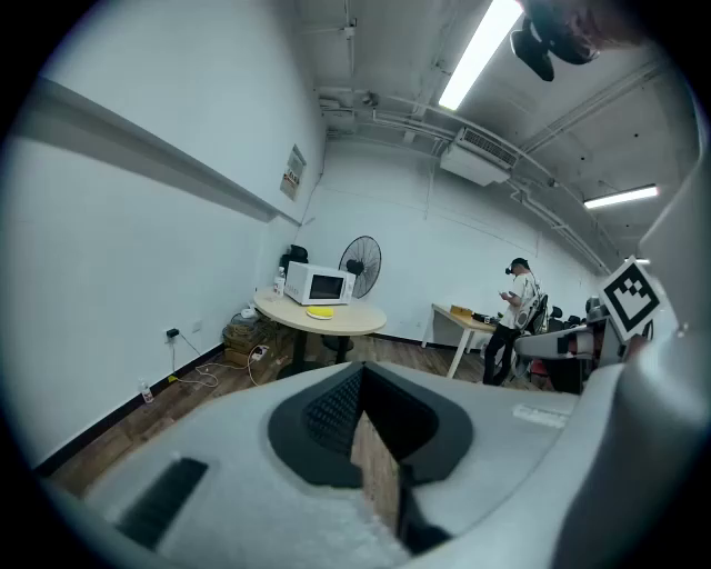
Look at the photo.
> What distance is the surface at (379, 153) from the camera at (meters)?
Estimated at 2.32 metres.
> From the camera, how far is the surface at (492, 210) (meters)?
About 2.40 metres from the camera.
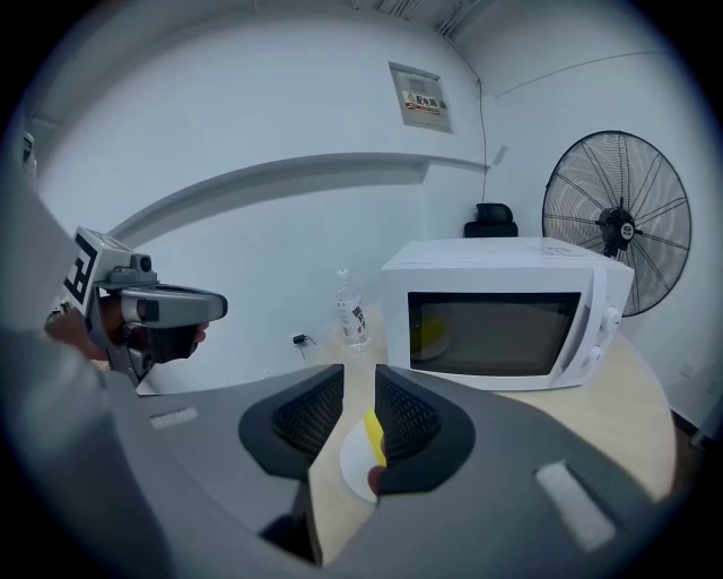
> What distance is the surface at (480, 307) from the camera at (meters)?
Estimated at 0.21 metres.
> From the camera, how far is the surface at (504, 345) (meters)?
About 0.22 metres from the camera.
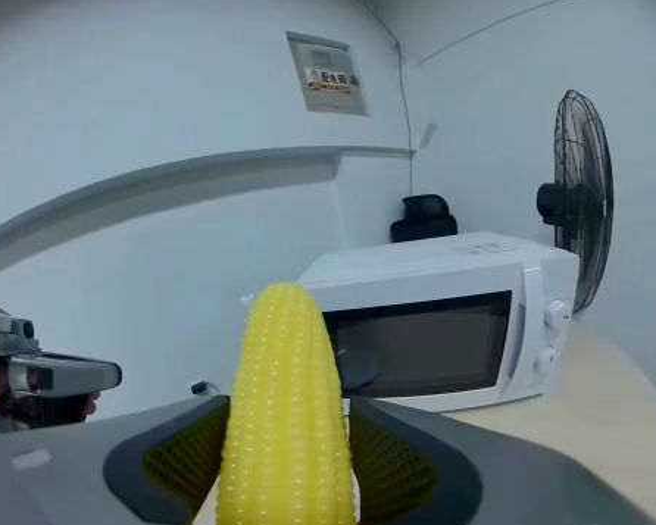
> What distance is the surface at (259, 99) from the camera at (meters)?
Estimated at 0.93 metres.
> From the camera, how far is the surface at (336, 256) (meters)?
About 0.53 metres from the camera.
